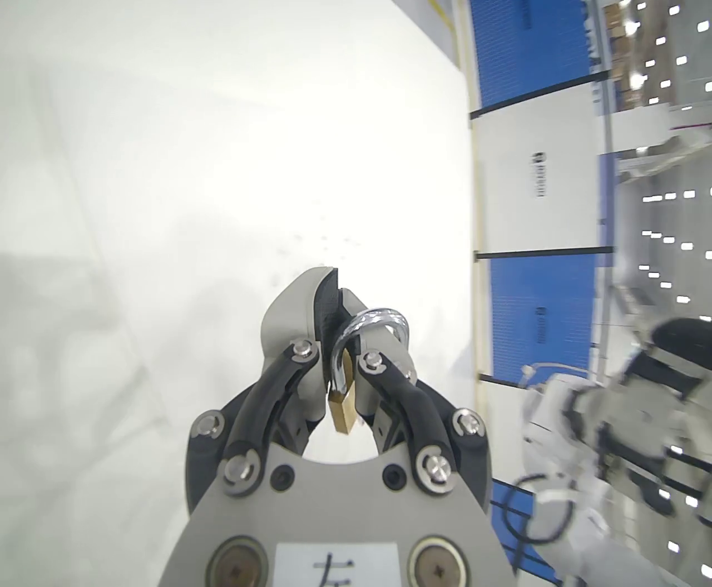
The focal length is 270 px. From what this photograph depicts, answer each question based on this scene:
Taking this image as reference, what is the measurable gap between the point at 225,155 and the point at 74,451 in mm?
183

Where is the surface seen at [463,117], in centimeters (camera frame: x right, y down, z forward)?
(23.4, -35.7, 51.8)

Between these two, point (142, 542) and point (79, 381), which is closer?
point (79, 381)

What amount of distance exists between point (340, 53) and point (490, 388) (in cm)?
393.8

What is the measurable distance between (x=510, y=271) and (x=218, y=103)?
3150 millimetres

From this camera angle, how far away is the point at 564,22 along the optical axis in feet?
6.12

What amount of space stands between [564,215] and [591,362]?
4.875ft

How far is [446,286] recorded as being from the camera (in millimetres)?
508

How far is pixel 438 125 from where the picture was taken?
0.42 m

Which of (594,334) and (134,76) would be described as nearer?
(134,76)

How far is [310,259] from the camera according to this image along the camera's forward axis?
22.9cm

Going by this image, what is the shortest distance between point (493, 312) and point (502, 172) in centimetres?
147.2

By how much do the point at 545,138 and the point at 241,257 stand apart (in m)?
3.07

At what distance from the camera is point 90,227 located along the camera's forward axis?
12.0 centimetres

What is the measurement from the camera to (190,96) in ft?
0.48

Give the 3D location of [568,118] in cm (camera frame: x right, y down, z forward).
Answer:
(186.9, -149.2, 208.6)

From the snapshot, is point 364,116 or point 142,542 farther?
point 364,116

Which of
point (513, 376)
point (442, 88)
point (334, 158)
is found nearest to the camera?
point (334, 158)

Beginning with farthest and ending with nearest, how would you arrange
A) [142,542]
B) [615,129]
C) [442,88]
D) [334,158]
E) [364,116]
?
[615,129], [442,88], [364,116], [334,158], [142,542]

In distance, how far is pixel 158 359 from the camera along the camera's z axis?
14.8cm

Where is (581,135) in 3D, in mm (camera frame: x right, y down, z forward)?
(1966, -1336, 2069)

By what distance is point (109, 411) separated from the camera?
13.2cm

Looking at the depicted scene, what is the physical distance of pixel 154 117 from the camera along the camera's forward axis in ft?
0.45
